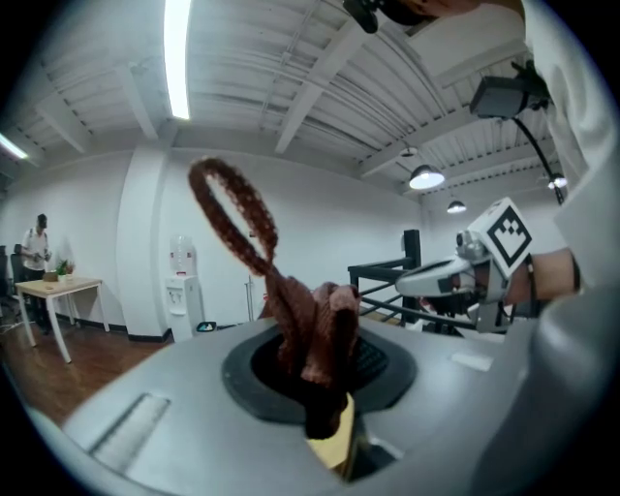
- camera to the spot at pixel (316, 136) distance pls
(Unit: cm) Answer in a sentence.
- The estimated depth of the spot at pixel (316, 136) from the camera is 202.9 centimetres.
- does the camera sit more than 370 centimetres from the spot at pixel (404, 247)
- no
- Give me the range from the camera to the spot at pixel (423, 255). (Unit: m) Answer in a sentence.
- The estimated depth of the spot at pixel (423, 255) from the camera is 4.262 metres.
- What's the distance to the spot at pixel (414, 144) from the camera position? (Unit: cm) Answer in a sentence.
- Along the camera's viewing axis, the spot at pixel (414, 144) is 178.0 centimetres out.
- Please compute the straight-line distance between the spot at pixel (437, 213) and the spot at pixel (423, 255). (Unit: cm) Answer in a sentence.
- The actual distance between the spot at pixel (437, 213) and the spot at pixel (423, 255) is close to 149.3 centimetres.
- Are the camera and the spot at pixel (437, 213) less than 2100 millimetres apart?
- no
